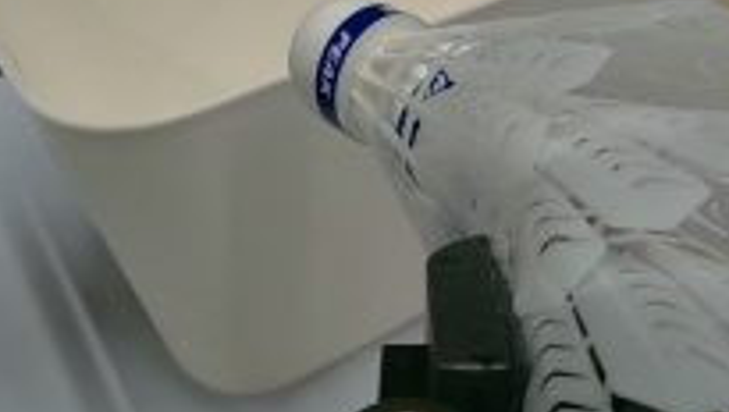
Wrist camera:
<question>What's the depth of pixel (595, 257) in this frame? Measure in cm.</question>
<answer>8.9 cm.</answer>
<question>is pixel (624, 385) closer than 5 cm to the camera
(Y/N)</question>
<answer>N.</answer>
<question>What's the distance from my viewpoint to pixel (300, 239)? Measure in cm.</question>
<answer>23.9 cm.</answer>
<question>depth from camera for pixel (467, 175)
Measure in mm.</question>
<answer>113 mm.</answer>
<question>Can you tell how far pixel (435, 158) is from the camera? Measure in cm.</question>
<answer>12.3 cm.</answer>
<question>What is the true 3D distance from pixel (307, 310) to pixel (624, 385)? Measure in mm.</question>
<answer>197 mm.</answer>
